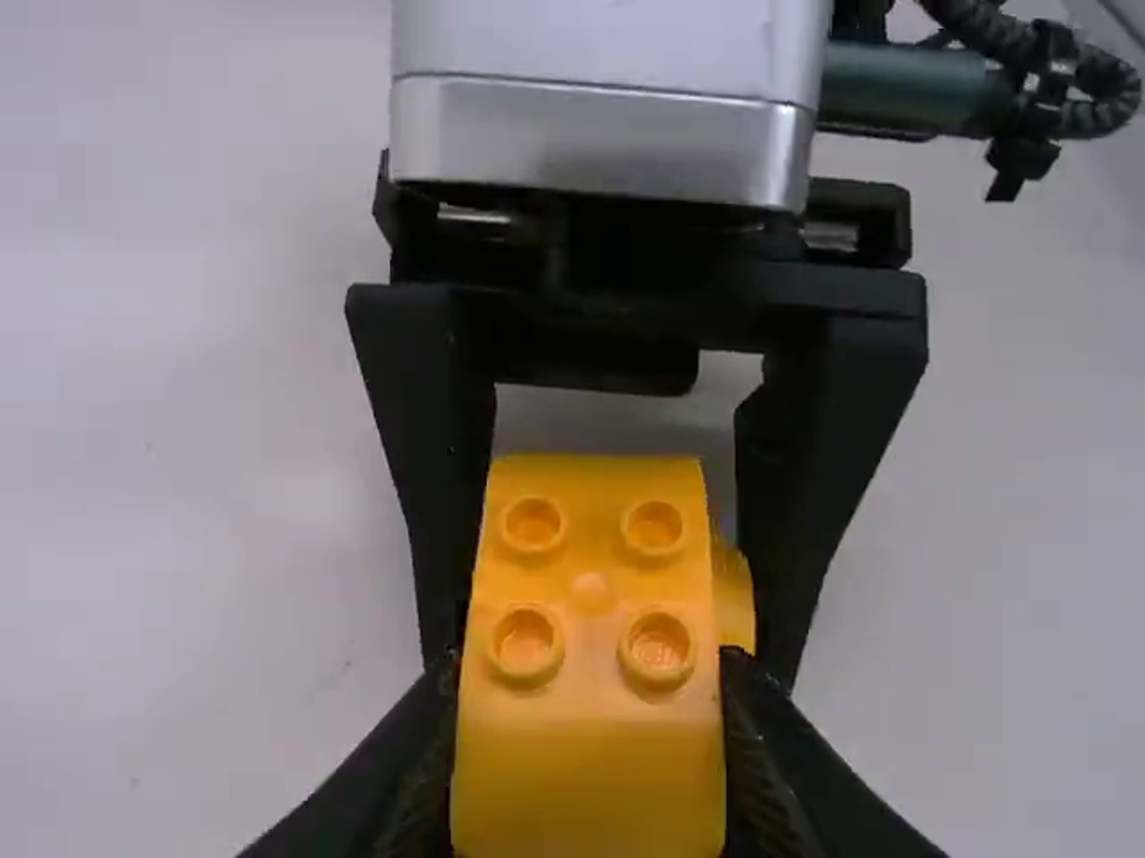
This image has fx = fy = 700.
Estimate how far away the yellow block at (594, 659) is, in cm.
8.4
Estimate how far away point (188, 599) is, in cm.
16.5
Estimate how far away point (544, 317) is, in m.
0.134
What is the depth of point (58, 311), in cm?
22.1
